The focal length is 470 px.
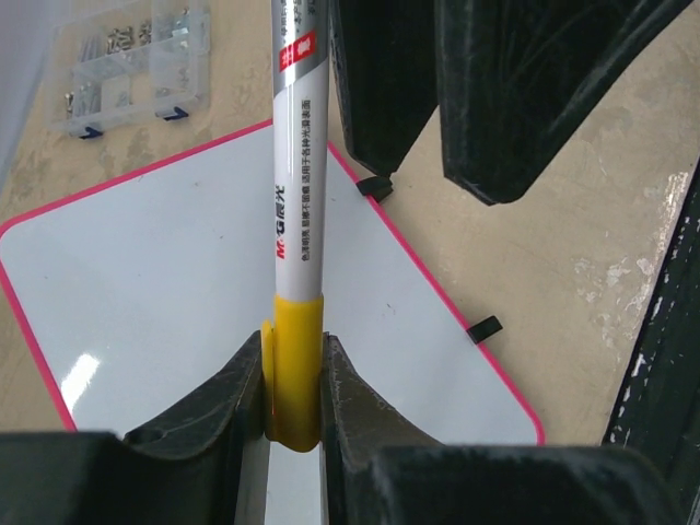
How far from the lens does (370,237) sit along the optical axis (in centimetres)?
39.0

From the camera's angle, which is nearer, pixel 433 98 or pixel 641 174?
pixel 433 98

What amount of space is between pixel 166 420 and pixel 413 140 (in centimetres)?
8.0

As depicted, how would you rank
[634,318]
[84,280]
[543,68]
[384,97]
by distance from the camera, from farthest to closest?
1. [634,318]
2. [84,280]
3. [384,97]
4. [543,68]

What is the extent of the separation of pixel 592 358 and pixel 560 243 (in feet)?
0.30

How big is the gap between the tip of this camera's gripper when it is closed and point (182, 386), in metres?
0.19

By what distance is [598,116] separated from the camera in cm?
39.5

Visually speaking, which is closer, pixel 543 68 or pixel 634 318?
pixel 543 68

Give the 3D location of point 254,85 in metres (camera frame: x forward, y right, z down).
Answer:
(0.486, -0.101, -0.184)

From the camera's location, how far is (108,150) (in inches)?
20.74

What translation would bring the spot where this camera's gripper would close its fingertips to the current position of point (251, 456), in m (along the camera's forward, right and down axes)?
(-0.061, -0.002, 0.011)

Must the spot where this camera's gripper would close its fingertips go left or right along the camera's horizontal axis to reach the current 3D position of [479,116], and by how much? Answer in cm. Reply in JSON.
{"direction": "right", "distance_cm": 3.5}

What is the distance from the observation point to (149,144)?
0.51 meters

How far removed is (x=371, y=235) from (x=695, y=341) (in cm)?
25.0

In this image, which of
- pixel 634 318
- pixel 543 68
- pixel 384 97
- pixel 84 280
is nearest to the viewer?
pixel 543 68

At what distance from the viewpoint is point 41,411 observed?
0.51m

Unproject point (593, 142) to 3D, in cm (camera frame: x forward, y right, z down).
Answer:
(39.3, 19.7, -9.7)

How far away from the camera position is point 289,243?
0.305 feet

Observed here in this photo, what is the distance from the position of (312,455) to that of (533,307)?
21.2cm

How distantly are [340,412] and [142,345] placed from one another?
26.4cm

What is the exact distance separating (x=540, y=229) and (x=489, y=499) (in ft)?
1.29

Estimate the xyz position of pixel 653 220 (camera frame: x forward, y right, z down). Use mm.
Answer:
(375, 234, -32)

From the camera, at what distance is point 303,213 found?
0.09 meters

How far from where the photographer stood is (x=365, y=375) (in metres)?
0.34

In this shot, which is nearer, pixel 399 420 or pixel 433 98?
pixel 399 420

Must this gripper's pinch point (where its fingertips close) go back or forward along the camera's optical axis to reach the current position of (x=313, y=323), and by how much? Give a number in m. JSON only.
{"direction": "back", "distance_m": 0.045}

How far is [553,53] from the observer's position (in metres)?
0.07
